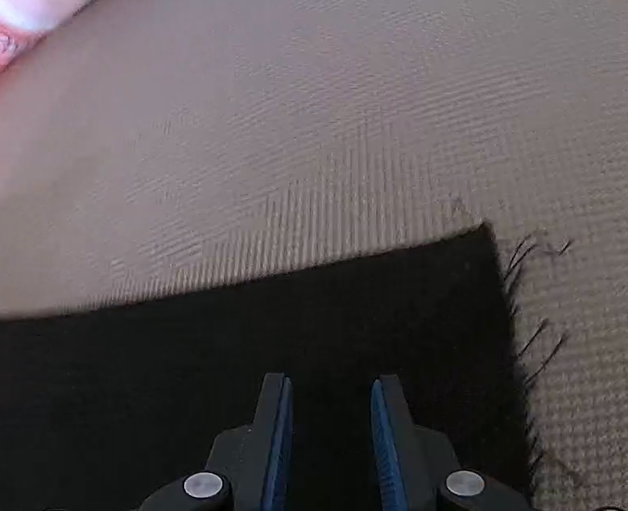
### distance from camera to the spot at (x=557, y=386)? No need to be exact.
12cm

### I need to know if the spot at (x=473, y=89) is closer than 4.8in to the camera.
no

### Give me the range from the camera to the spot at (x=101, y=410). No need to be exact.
18cm

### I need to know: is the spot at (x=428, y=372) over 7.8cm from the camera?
yes

